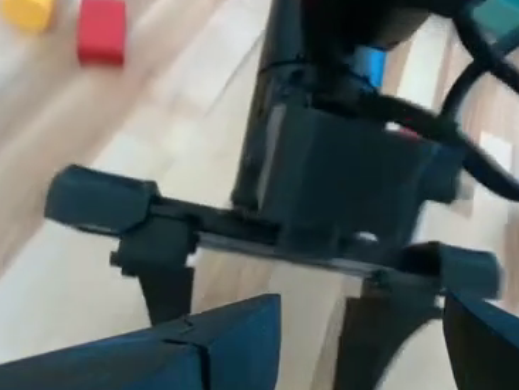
If this photo were flipped horizontally, left to right, would the yellow block at <20, 10> be on the left or right side of the red block at <102, 14>? Right
If the red block at <102, 14> is to end up where the yellow block at <20, 10> is now, must it go left or right in the camera view? Left
